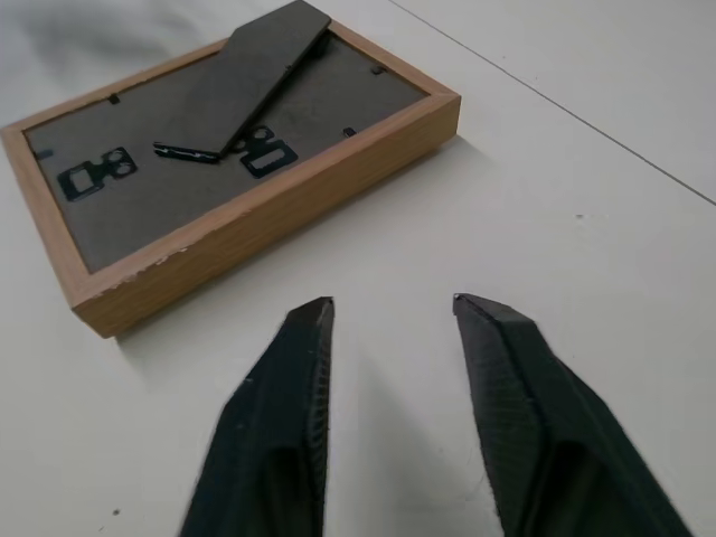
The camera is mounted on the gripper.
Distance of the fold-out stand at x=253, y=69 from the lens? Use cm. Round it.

around 21 centimeters

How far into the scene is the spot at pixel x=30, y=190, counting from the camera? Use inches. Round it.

around 7 inches

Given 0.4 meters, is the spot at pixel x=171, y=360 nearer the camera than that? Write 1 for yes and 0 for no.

1

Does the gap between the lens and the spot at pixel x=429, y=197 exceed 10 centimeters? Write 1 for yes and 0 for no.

1

